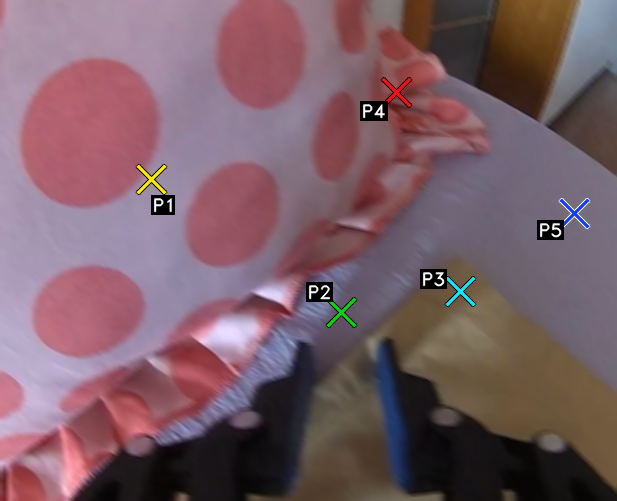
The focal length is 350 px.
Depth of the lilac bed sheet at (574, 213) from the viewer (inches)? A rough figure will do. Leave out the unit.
6

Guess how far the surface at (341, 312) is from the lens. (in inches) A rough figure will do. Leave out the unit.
5

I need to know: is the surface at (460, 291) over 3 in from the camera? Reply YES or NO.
YES

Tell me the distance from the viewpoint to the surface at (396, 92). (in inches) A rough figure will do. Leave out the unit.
8

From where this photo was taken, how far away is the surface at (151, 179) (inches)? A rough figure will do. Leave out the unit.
3

